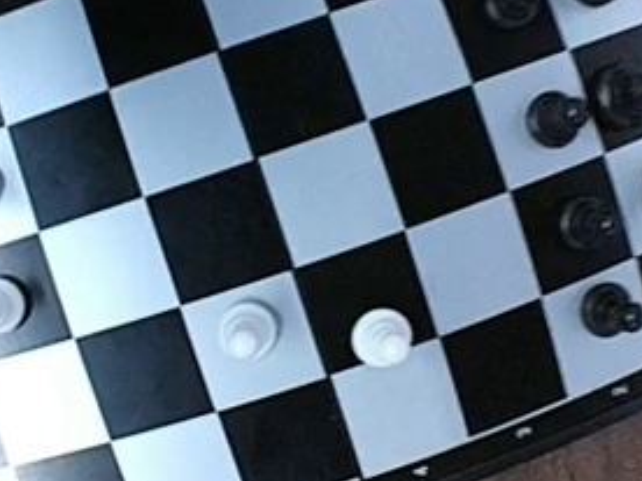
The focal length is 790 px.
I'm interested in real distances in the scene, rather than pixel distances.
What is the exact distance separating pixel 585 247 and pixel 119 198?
130 millimetres

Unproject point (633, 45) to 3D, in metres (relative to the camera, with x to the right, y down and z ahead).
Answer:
(0.095, -0.055, 0.219)

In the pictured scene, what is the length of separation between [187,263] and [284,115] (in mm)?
48

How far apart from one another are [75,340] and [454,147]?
0.118 metres

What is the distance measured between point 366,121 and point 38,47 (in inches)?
3.72

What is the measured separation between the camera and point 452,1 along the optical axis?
21.4 centimetres

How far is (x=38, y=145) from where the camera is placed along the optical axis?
8.22 inches

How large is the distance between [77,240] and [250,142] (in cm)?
5.5

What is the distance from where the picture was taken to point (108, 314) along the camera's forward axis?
212 millimetres

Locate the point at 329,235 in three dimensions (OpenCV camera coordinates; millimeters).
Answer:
(2, -1, 215)

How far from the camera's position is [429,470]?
0.725 ft

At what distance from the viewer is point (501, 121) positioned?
8.53 inches

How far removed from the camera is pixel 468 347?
8.64 inches

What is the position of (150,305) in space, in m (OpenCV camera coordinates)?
(-0.046, 0.018, 0.213)

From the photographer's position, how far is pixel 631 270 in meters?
0.222

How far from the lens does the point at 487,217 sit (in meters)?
0.218

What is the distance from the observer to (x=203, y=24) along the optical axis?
210 mm

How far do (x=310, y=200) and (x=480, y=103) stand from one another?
55 mm
